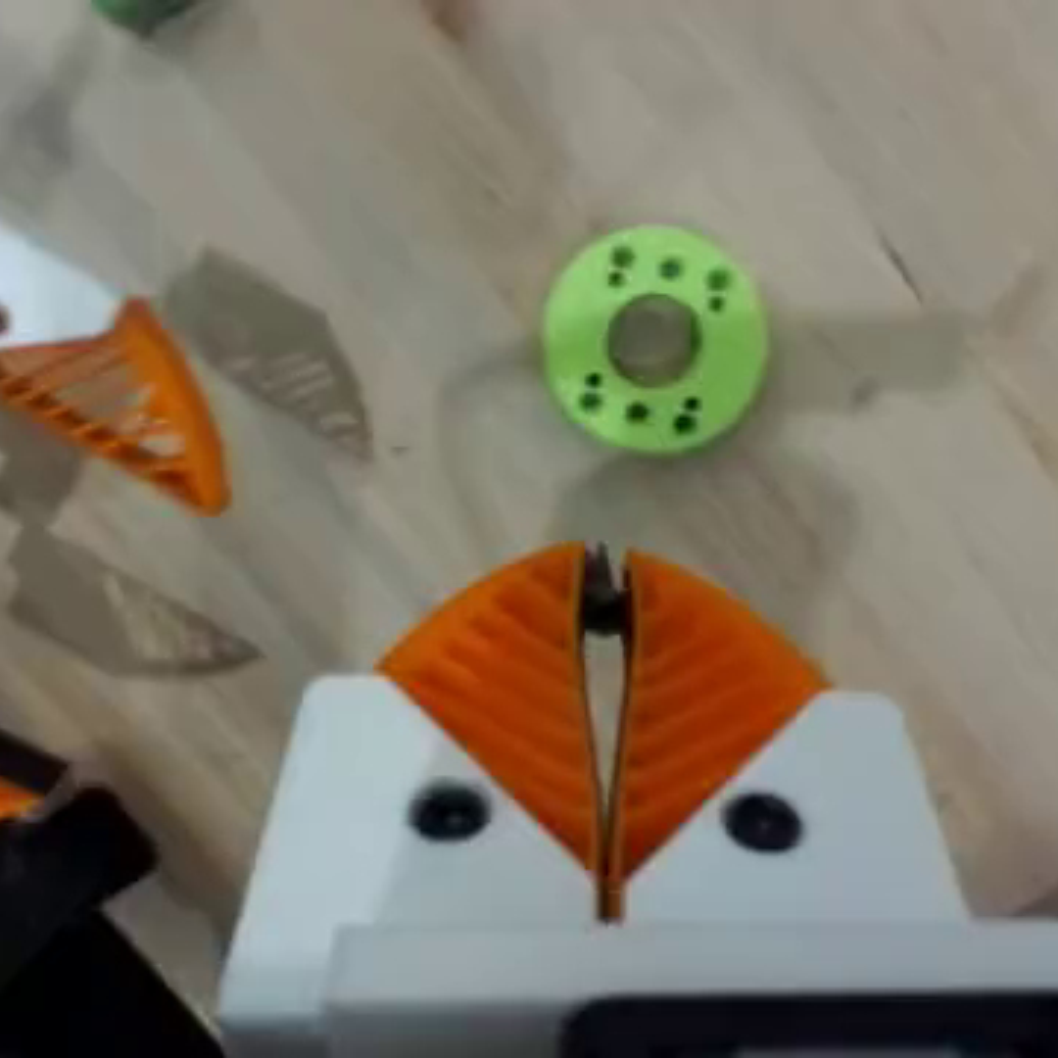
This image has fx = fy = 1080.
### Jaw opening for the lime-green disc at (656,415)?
I'd estimate 3.4 inches.

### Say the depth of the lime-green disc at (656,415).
Roughly 16.9 inches.

